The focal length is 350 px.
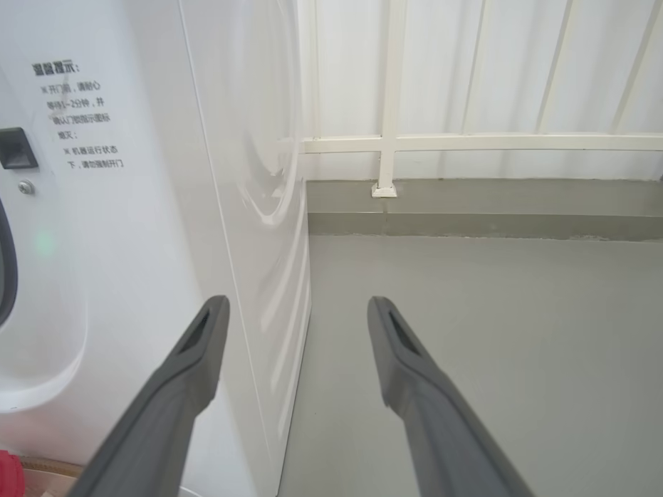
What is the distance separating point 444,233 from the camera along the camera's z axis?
1103 millimetres

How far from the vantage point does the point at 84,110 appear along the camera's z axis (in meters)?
0.15

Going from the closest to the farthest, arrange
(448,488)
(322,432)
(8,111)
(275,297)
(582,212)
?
(448,488), (8,111), (275,297), (322,432), (582,212)

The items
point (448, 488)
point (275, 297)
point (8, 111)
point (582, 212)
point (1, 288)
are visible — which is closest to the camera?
point (448, 488)

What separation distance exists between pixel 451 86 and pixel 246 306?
1.12 m

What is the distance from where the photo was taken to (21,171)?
18.4cm

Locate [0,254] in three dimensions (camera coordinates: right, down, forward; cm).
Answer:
(-23.1, 0.3, 21.5)

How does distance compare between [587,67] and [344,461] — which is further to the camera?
[587,67]

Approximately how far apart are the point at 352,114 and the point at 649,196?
3.043 ft

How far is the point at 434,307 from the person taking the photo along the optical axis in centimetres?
82.4

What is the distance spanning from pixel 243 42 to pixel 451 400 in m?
0.29

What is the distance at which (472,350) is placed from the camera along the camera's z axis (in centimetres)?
70.3

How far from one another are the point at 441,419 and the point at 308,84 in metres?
1.23

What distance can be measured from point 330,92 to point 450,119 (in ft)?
1.29

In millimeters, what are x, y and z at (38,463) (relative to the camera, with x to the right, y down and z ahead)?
(-328, 240, 328)

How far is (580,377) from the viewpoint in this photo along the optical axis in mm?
649

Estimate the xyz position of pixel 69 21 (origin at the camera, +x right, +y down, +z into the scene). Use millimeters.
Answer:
(-104, -91, 131)

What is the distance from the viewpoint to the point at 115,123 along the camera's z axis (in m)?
0.15

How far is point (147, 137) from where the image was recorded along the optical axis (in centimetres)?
15.3

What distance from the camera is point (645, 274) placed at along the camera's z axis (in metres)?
0.93

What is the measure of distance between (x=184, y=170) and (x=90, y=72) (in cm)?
5.7

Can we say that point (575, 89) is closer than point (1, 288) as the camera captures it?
No

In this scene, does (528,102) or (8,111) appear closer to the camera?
(8,111)
